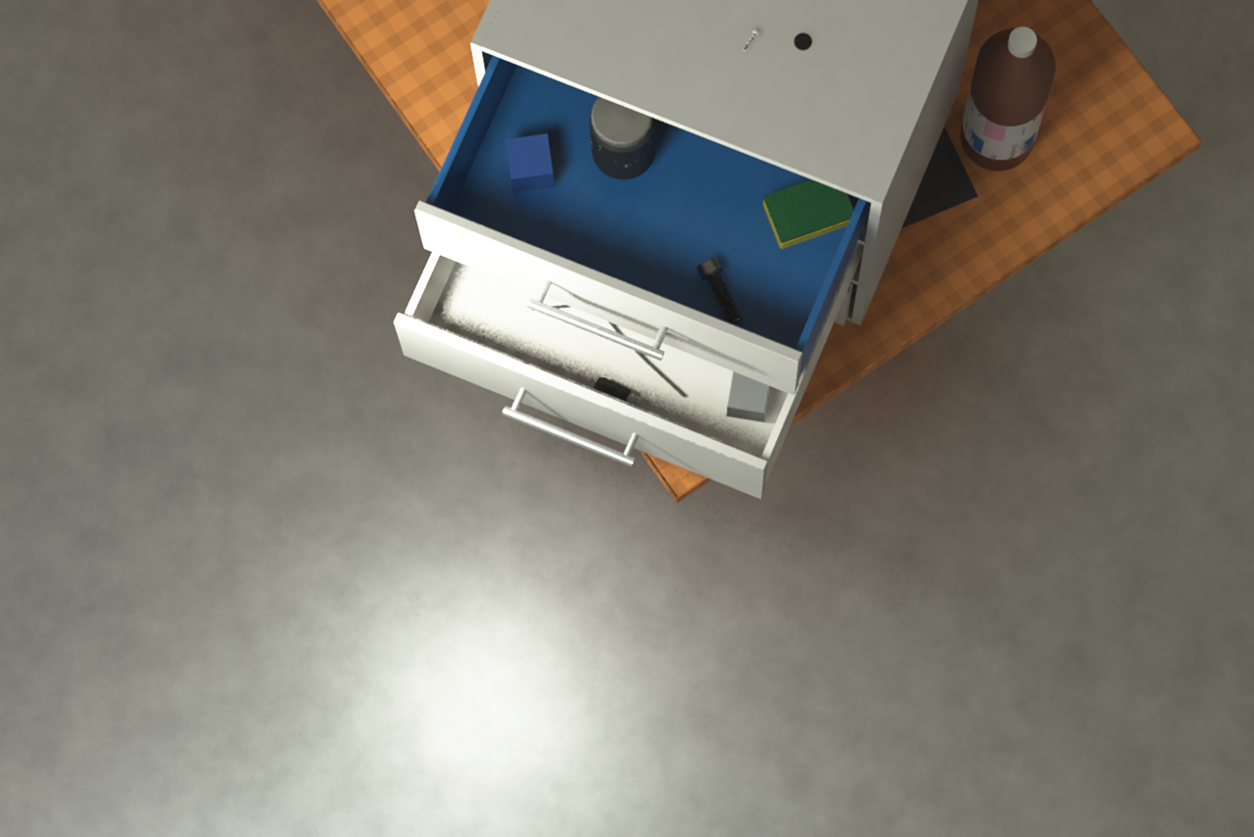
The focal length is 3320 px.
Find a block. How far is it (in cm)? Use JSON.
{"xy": [530, 163], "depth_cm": 354.2}
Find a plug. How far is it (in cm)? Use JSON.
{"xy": [616, 391], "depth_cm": 366.2}
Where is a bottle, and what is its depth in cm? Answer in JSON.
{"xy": [1007, 98], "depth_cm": 367.2}
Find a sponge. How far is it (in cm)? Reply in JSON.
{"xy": [806, 212], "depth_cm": 354.1}
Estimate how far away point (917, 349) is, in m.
4.595
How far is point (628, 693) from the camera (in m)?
4.480
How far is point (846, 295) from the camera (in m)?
3.726
